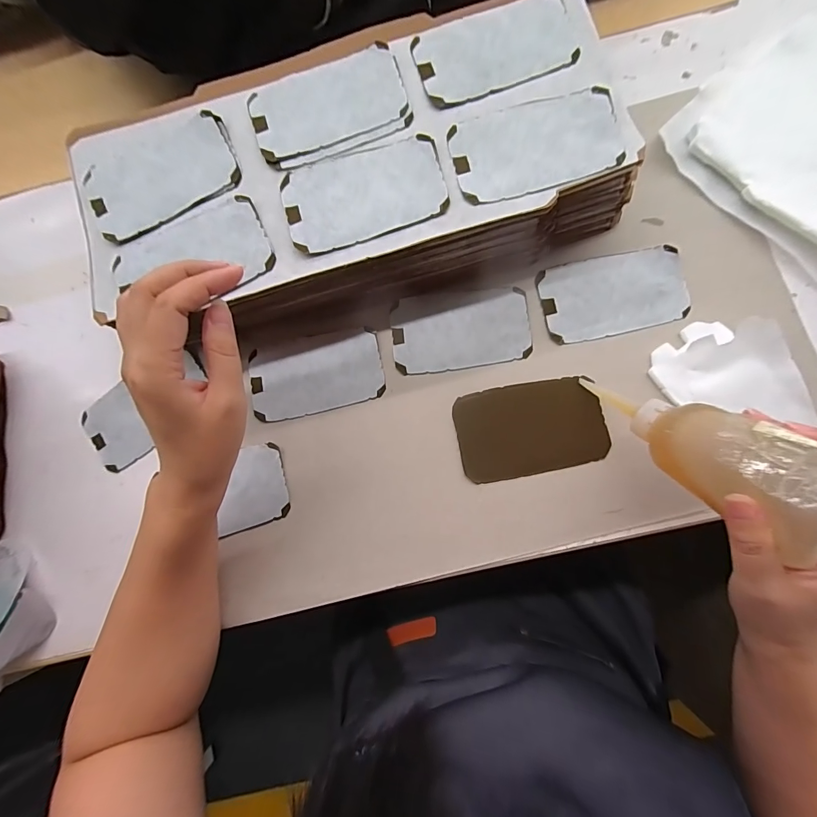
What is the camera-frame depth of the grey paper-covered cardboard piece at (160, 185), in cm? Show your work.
Edges: (89, 208), (228, 138)
Real size across the line of sight ≈ 12.5 cm
Size in pixels = √((228 - 89)² + (208 - 138)²) = 156 px
Focal length ≈ 390 px
Distance = focal length × real size / size in pixels = 390 × 12.5 / 156 = 31.2 cm
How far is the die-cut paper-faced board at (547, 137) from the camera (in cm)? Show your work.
Edges: (455, 171), (620, 128)
Real size across the line of sight ≈ 12.7 cm
Size in pixels = √((620 - 455)² + (171 - 128)²) = 171 px
Distance = focal length × real size / size in pixels = 390 × 12.7 / 171 = 29.0 cm
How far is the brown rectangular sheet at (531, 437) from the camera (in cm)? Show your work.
Edges: (457, 443), (602, 413)
Real size across the line of sight ≈ 12.4 cm
Size in pixels = √((602 - 457)² + (443 - 413)²) = 148 px
Distance = focal length × real size / size in pixels = 390 × 12.4 / 148 = 32.7 cm
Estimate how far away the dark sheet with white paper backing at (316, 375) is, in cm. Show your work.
Edges: (251, 390), (381, 361)
Real size across the line of sight ≈ 12.0 cm
Size in pixels = √((381 - 251)² + (390 - 361)²) = 133 px
Distance = focal length × real size / size in pixels = 390 × 12.0 / 133 = 35.2 cm
